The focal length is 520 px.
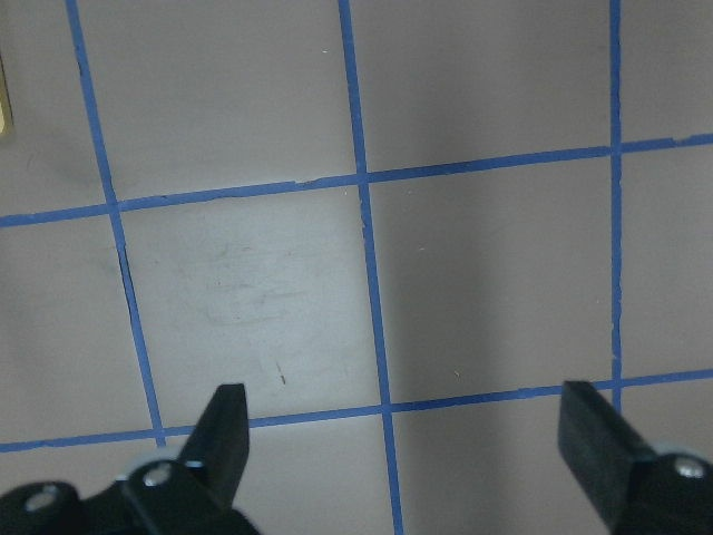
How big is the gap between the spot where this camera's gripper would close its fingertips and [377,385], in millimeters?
391

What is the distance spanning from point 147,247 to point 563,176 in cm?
40.7

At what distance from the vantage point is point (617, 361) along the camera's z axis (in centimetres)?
53.8

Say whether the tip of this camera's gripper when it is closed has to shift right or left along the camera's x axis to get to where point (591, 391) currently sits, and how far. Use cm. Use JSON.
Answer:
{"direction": "right", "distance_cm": 4.6}

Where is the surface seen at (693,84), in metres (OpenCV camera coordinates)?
(0.304, -0.169, 0.481)

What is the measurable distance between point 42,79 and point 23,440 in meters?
0.370

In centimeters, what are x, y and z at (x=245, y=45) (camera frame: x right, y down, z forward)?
(-10.9, -19.9, 47.0)

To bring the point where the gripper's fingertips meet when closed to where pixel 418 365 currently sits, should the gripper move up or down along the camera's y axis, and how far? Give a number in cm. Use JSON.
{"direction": "down", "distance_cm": 6.3}

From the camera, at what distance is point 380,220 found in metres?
0.505

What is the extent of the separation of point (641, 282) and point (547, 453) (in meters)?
0.205

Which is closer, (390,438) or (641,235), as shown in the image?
(641,235)

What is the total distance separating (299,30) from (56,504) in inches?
17.90

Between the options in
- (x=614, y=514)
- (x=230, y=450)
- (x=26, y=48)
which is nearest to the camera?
(x=614, y=514)

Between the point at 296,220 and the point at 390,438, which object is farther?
the point at 390,438

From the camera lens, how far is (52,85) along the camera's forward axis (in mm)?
475

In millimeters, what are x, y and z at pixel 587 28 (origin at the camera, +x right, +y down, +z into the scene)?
(201, -215, 470)

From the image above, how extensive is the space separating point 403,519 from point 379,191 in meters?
0.361

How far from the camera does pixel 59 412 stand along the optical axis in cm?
54.3

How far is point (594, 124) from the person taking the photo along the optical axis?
0.488 meters

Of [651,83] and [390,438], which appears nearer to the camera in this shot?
[651,83]

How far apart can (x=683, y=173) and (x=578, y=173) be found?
0.333ft

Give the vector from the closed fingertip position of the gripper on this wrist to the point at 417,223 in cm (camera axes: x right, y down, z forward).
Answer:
(3.8, -8.0, 34.6)

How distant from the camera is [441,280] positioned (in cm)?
51.8

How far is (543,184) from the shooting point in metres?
0.499

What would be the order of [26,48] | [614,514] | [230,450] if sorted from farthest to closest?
1. [26,48]
2. [230,450]
3. [614,514]

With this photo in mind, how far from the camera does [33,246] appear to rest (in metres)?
0.506

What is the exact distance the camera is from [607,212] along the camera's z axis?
50.5cm
